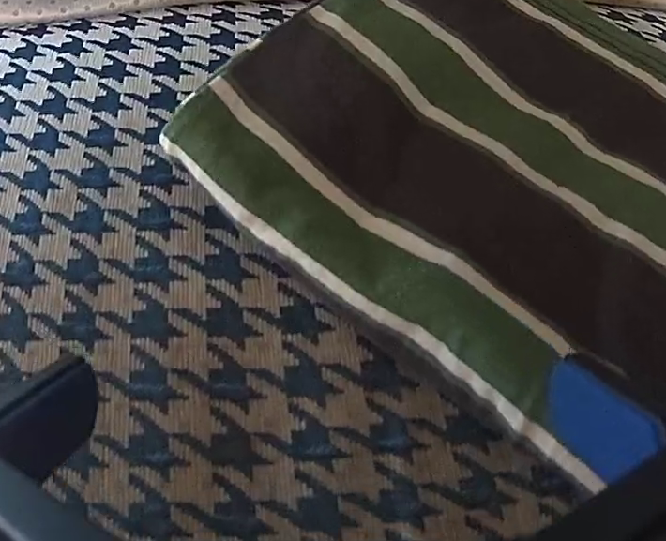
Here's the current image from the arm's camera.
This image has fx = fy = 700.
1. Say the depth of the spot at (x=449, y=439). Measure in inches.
It's about 8.6 in away.
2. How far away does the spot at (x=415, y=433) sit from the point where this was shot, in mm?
218 mm, roughly.
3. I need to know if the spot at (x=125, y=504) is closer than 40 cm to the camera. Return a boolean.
true
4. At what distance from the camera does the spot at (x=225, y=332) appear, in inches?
Its depth is about 9.1 in.
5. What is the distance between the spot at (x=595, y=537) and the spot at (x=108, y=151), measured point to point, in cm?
~24.9 cm
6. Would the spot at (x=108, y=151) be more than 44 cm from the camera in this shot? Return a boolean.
false
